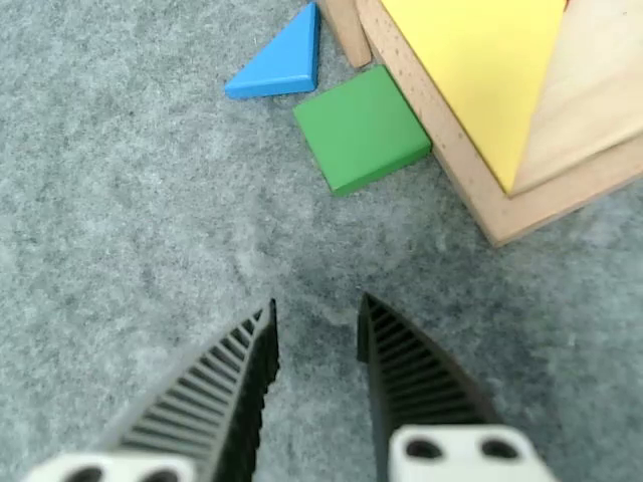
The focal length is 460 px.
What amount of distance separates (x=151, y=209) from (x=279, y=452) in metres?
0.094

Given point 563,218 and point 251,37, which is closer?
point 563,218

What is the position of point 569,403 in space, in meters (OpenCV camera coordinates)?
(0.072, 0.047, 0.128)

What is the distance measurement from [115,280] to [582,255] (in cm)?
15.1

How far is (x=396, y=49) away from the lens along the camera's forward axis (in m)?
0.147

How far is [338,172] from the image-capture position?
0.488 feet

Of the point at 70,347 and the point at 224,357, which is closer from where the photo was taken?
the point at 224,357

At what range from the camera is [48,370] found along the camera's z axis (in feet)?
0.532

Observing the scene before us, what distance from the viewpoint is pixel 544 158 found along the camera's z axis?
0.133 meters

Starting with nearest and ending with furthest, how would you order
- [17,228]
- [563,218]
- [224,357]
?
[224,357] < [563,218] < [17,228]

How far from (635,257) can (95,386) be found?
17.3 centimetres

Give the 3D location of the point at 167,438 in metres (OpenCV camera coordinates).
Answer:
(-0.026, 0.036, 0.082)

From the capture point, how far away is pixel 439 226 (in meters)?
0.141

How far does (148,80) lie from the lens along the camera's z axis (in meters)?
0.186

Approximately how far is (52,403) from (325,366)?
98 mm

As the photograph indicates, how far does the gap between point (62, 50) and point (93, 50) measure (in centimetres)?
1.6

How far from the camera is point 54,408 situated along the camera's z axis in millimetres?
160

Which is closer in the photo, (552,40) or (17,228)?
(552,40)

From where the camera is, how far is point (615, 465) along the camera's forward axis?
0.408 ft

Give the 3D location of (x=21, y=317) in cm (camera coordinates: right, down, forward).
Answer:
(-10.5, 3.0, 16.7)

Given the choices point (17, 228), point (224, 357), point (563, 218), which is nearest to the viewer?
point (224, 357)

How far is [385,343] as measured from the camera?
4.13 inches

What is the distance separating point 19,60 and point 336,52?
143 mm
